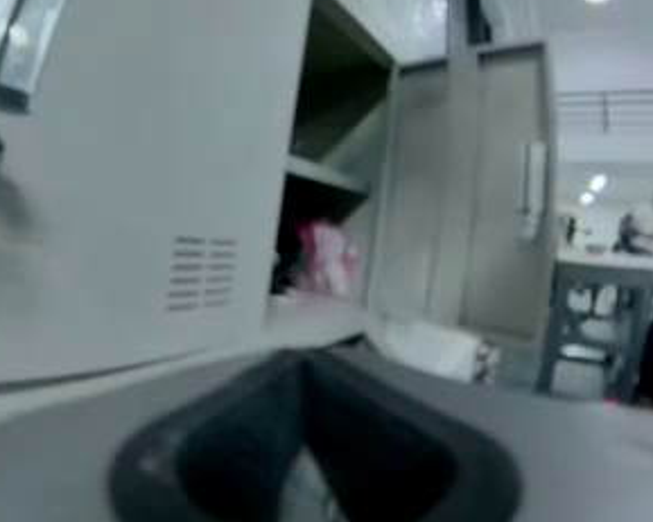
Question: Is distance camera to the point at (1,346) smaller than 8 cm? Return a boolean.
Answer: false

Question: The point at (125,190) — depth?
Answer: 20.7 cm

Question: Is the point at (132,168) in front of the spot @ (16,21), as seen from the camera? Return a boolean.
Answer: false

Question: Taking the spot @ (118,123) as the reference, how far behind it is the point at (410,285) in depth?
Answer: 33.1 cm

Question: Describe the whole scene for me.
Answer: A dark gripper is at the bottom of the view, in front of a pale grey metal cabinet that is partly open. Inside the cabinet are a shelf and a pink and white item below it. To the right, a bright room with a table and ceiling lights can be seen in the background.

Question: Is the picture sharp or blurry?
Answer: The picture is fairly blurry, with soft edges and little fine detail.

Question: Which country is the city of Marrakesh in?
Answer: Morocco

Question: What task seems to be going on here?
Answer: The gripper seems to be working near an open cabinet, perhaps to put something in or take something out, but the exact task isn't clear.

